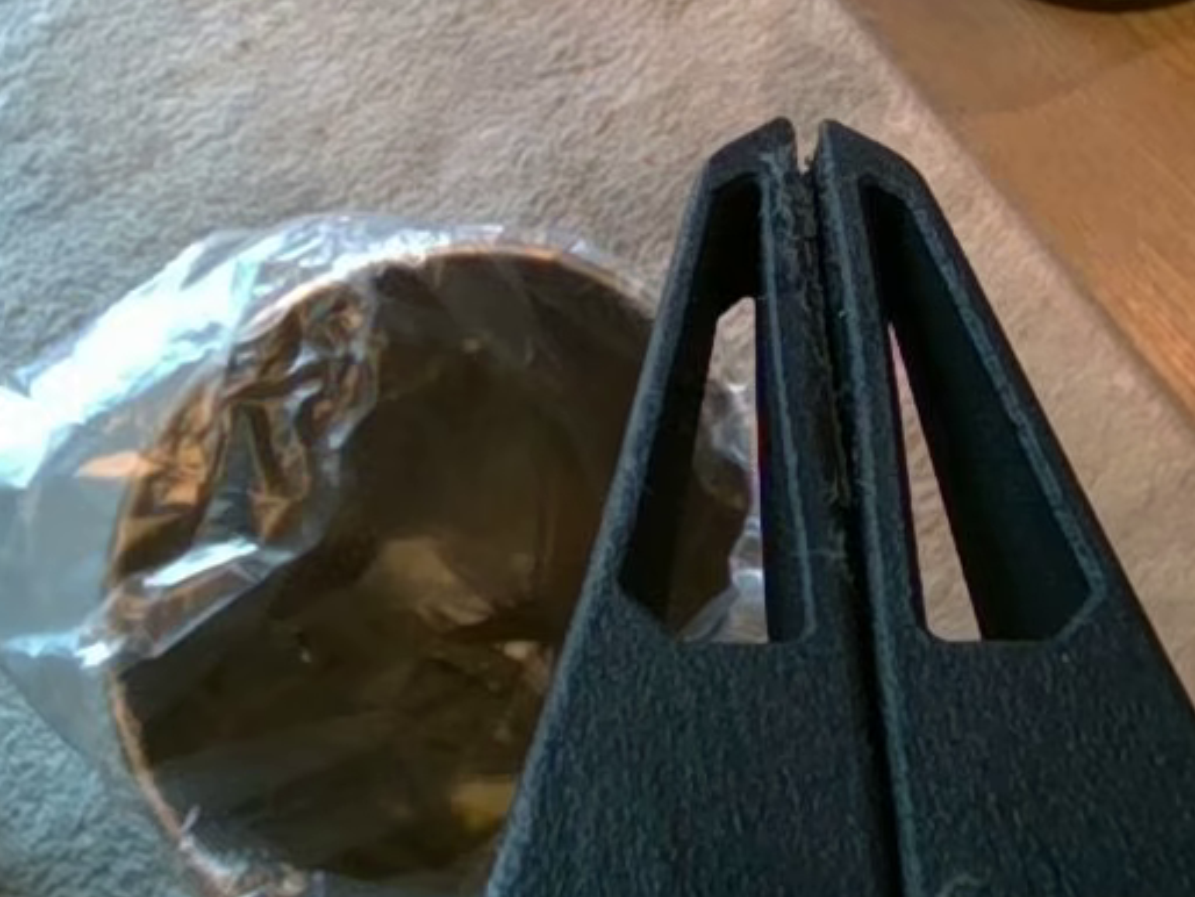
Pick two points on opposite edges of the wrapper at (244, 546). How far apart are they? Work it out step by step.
True span ~ 17.7 cm
Opposite edges: (166, 831), (335, 217)
Apparent span = sqrt((335 - 166)**2 + (831 - 217)**2) = 637 px
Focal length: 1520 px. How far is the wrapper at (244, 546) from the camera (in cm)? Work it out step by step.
Distance = focal length * true span / apparent span = 1520 * 17.7 / 637 = 42.2 cm
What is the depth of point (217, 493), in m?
0.42
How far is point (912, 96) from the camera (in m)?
0.82
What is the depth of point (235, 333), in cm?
42.9
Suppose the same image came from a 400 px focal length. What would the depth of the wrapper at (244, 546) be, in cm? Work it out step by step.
Distance = focal length * true span / apparent span = 400 * 17.7 / 637 = 11.1 cm
